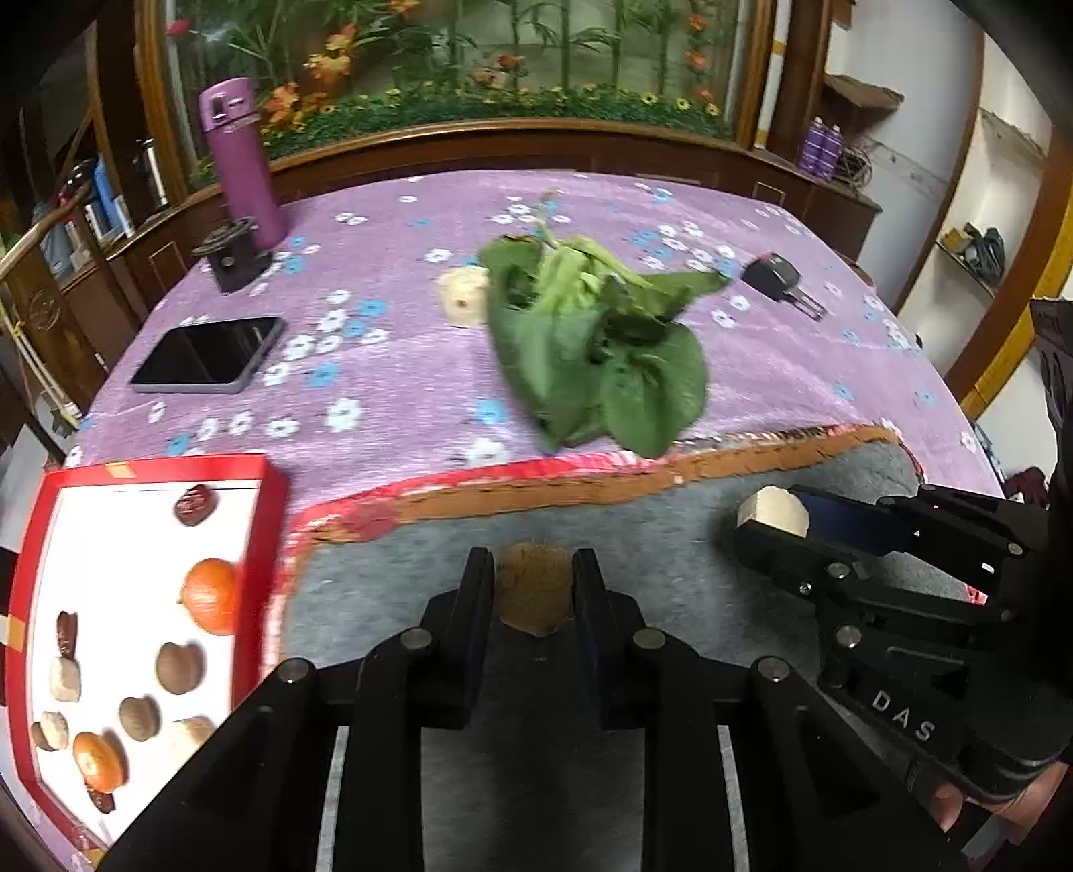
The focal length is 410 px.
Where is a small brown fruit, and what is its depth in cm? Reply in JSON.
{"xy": [535, 595], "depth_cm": 11.4}
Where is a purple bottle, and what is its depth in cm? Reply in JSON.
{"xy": [242, 161], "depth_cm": 26.7}
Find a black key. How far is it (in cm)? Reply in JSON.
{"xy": [782, 279], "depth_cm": 28.7}
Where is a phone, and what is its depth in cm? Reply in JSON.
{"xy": [206, 353], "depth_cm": 23.9}
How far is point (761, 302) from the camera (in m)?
0.299
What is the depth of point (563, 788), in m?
0.111
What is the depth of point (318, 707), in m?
0.061
